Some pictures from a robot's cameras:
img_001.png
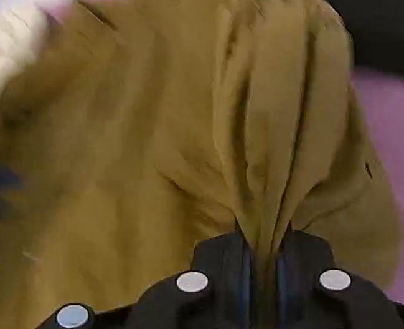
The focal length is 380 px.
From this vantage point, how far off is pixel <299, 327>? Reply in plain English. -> Depth: 7.3 centimetres.
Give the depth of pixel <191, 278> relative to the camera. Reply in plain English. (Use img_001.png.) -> Maybe 8.4 centimetres.
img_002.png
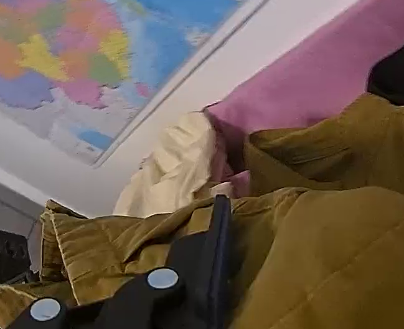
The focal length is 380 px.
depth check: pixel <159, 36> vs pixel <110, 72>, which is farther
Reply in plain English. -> I'd go with pixel <110, 72>.
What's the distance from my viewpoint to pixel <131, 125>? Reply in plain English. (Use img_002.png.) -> It's about 73.8 centimetres away.
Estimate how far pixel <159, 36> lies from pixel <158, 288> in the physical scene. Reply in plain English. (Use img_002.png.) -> Around 45.2 centimetres.
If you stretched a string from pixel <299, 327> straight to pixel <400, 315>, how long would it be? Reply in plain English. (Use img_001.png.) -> It's about 2.3 centimetres.
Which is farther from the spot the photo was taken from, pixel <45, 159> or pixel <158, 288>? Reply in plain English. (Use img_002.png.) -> Pixel <45, 159>, it's more distant.
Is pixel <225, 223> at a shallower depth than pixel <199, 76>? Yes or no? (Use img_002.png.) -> Yes.
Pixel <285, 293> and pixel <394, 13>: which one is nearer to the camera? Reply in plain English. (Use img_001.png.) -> Pixel <285, 293> is nearer the lens.
